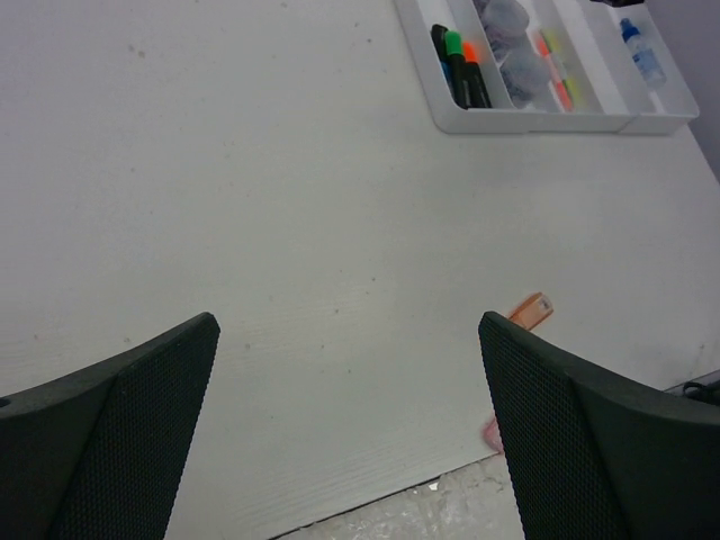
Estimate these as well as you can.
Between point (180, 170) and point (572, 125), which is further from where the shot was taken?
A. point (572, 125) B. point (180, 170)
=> A. point (572, 125)
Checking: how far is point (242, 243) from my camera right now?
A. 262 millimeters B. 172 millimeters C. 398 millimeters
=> C. 398 millimeters
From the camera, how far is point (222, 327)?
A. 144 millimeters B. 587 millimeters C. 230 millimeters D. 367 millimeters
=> D. 367 millimeters
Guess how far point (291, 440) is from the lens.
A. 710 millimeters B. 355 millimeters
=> B. 355 millimeters
